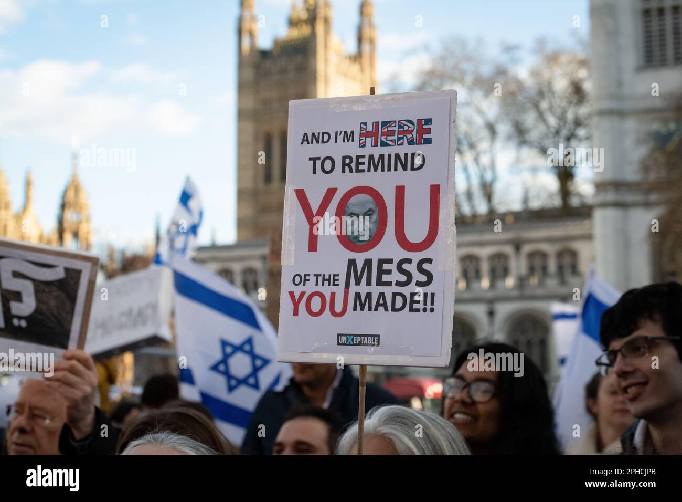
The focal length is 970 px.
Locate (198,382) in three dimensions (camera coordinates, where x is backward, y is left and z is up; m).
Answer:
(-7.12, 1.04, -0.96)

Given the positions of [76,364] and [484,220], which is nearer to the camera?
[76,364]

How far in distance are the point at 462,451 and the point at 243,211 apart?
76877 mm

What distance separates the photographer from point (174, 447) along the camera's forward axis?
2.64 meters

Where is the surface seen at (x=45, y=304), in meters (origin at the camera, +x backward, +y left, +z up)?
(-3.84, 1.17, -0.21)

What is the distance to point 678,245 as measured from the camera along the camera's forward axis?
26062mm

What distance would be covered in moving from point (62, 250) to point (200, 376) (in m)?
3.44

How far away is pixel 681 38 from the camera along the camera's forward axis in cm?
3391

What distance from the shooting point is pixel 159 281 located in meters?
7.80

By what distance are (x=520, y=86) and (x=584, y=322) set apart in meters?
40.9

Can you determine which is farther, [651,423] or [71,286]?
[71,286]

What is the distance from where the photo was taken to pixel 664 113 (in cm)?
3291

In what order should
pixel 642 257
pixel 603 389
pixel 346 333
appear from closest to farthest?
pixel 346 333 → pixel 603 389 → pixel 642 257

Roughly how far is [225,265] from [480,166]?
1439cm

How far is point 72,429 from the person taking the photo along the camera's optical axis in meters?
3.50

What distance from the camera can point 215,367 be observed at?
7117 millimetres

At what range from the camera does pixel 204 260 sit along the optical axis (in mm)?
51750

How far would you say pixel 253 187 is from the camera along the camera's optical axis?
79.3m

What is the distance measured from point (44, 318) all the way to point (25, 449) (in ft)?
1.66

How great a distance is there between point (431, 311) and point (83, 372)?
4.90 ft

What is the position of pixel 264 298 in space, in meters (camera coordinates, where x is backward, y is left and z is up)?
(-43.00, 3.40, -2.10)
